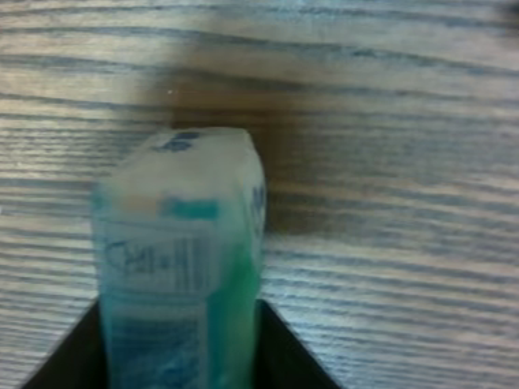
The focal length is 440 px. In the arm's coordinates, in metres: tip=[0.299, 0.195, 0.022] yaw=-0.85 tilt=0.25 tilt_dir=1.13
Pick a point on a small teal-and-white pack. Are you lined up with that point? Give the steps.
Small teal-and-white pack: pixel (178, 243)
Going straight down, the gripper lands at: (194, 321)
Gap right in the picture ≈ 0.000 m
Gap up in the picture ≈ 0.027 m
Picture right, in the arm's axes = (cos(yaw), sin(yaw)) = (cos(-0.85), sin(-0.85)) = (0.660, -0.751)
Picture up, in the arm's axes = (-sin(yaw), cos(yaw)) = (0.751, 0.660)
Move = gap right · picture right + gap up · picture up = 0.000 · (0.660, -0.751) + 0.027 · (0.751, 0.660) = (0.020, 0.018) m
Goal = tip + move = (0.299, 0.195) + (0.020, 0.018) = (0.319, 0.213) m
Distance to move = √(0.020² + 0.018²) = 0.027 m
Lined up (within 0.02 m)? 0.027 ≥ 0.02, so no
